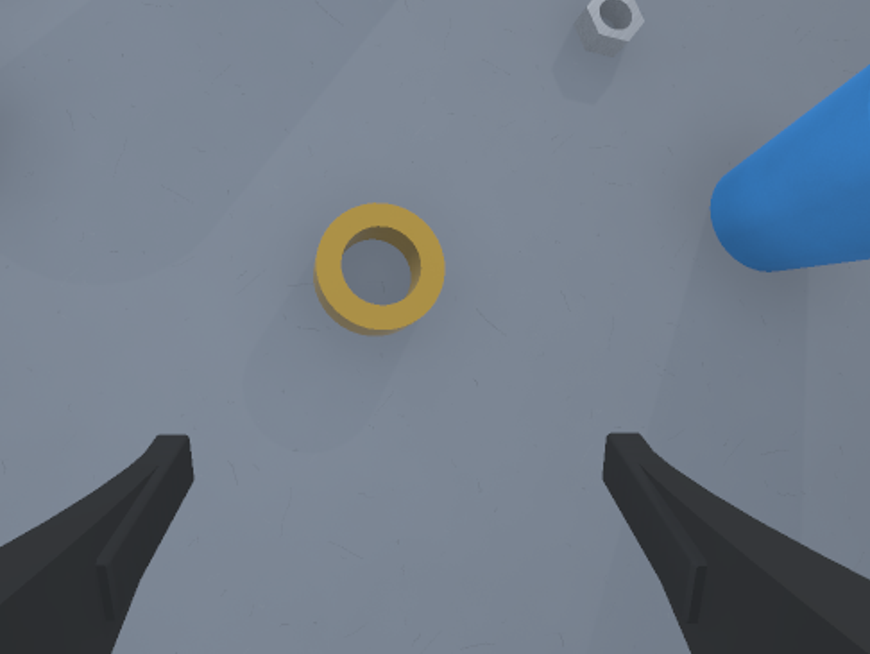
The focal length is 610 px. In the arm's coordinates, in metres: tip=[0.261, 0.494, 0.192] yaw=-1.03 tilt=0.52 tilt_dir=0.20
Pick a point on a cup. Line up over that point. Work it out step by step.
Cup: at (847, 172)
Going straight down, the gripper lands at: (327, 433)
Error right in the picture ≈ 0.173 m
Error up in the picture ≈ 0.090 m
Picture right, in the arm's axes = (cos(yaw), sin(yaw)) = (cos(-1.03), sin(-1.03)) = (0.515, -0.857)
Picture up, in the arm's axes = (-sin(yaw), cos(yaw)) = (0.857, 0.515)
Move = error right × picture right + error up × picture up = 0.173 × (0.515, -0.857) + 0.090 × (0.857, 0.515) = (0.166, -0.102) m
Goal = tip + move = (0.261, 0.494) + (0.166, -0.102) = (0.427, 0.392) m
Length of the move = √(0.166² + (-0.102)²) = 0.195 m
Already lined up (within 0.02 m)? 0.195 ≥ 0.02, so no
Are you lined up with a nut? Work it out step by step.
Nut: at (614, 13)
Going straight down, the gripper lands at: (327, 433)
Error right in the picture ≈ 0.137 m
Error up in the picture ≈ 0.200 m
Picture right, in the arm's axes = (cos(yaw), sin(yaw)) = (cos(-1.03), sin(-1.03)) = (0.515, -0.857)
Picture up, in the arm's axes = (-sin(yaw), cos(yaw)) = (0.857, 0.515)
Move = error right × picture right + error up × picture up = 0.137 × (0.515, -0.857) + 0.200 × (0.857, 0.515) = (0.242, -0.014) m
Goal = tip + move = (0.261, 0.494) + (0.242, -0.014) = (0.503, 0.480) m
Length of the move = √(0.242² + (-0.014)²) = 0.242 m
Lined up (within 0.02 m)? 0.242 ≥ 0.02, so no
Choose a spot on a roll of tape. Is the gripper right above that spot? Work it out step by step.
Roll of tape: at (400, 237)
Going straight down, the gripper lands at: (327, 433)
Error right in the picture ≈ 0.028 m
Error up in the picture ≈ 0.079 m
Picture right, in the arm's axes = (cos(yaw), sin(yaw)) = (cos(-1.03), sin(-1.03)) = (0.515, -0.857)
Picture up, in the arm's axes = (-sin(yaw), cos(yaw)) = (0.857, 0.515)
Move = error right × picture right + error up × picture up = 0.028 × (0.515, -0.857) + 0.079 × (0.857, 0.515) = (0.082, 0.017) m
Goal = tip + move = (0.261, 0.494) + (0.082, 0.017) = (0.343, 0.511) m
Length of the move = √(0.082² + 0.017²) = 0.084 m
Lined up (within 0.02 m)? 0.084 ≥ 0.02, so no
